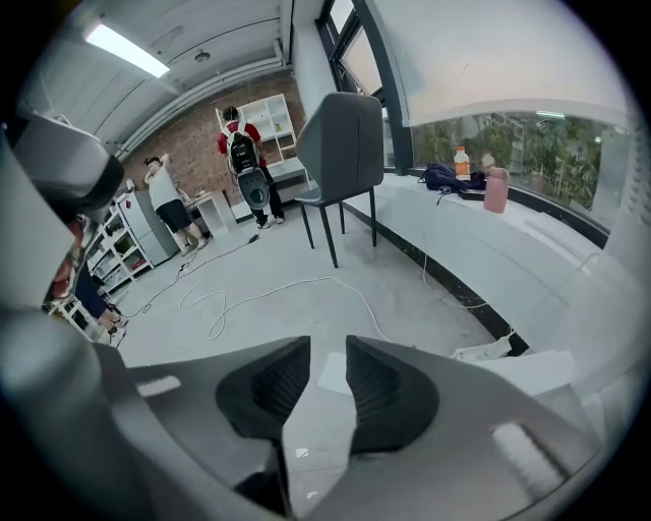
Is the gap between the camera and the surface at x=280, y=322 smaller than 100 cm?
yes
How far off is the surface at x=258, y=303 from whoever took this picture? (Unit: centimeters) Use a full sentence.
Seen from the camera, the surface at x=258, y=303 lies at a depth of 81.9 cm.
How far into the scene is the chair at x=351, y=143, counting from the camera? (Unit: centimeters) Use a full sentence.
Measured from the camera, the chair at x=351, y=143 is 52.1 cm away.
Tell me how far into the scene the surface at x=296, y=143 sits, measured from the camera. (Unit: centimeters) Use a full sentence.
The surface at x=296, y=143 has a depth from the camera of 50.4 cm.
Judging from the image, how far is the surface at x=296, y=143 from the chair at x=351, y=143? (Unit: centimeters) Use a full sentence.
The straight-line distance between the surface at x=296, y=143 and the chair at x=351, y=143 is 21.7 cm.
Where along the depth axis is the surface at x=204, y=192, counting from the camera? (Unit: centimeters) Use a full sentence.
Seen from the camera, the surface at x=204, y=192 lies at a depth of 211.0 cm.
